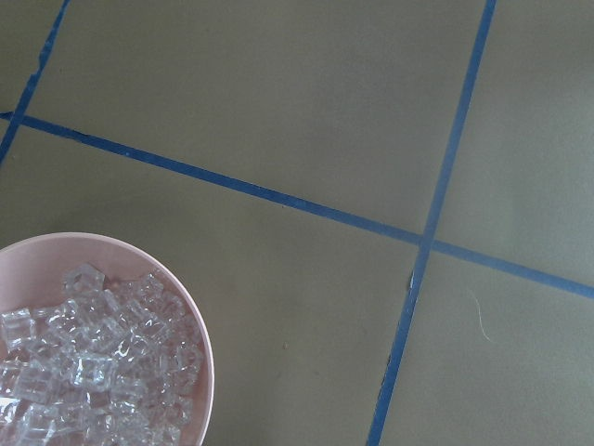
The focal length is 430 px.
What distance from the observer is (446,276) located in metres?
0.389

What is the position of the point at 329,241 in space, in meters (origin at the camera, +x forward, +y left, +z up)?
(0.393, -0.029, -0.018)

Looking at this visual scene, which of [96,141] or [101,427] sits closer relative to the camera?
[101,427]

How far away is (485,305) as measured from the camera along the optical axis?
0.385m

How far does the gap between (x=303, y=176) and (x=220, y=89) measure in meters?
0.117

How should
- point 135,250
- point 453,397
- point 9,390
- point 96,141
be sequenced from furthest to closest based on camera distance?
1. point 96,141
2. point 453,397
3. point 9,390
4. point 135,250

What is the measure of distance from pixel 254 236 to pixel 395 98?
0.623ft

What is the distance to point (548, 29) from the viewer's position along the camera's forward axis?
42.8 centimetres

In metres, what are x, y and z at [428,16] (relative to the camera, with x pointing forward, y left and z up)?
(0.429, -0.130, 0.205)

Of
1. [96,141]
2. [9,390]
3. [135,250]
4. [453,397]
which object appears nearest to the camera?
[135,250]

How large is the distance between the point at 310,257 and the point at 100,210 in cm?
19.8

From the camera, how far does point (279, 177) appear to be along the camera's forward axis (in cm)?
40.1

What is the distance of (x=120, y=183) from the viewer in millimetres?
399

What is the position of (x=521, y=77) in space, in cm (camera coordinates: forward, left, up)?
(42.0, -21.8, 14.1)

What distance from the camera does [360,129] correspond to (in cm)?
40.9

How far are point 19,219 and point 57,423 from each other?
0.604 feet

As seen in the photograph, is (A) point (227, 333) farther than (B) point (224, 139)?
No

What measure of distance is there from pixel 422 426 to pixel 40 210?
0.393 meters

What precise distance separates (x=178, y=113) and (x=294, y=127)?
0.366 ft

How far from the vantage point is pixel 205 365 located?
30.2cm

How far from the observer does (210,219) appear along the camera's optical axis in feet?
1.294

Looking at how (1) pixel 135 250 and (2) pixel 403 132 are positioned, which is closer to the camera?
(1) pixel 135 250

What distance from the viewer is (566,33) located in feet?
1.403
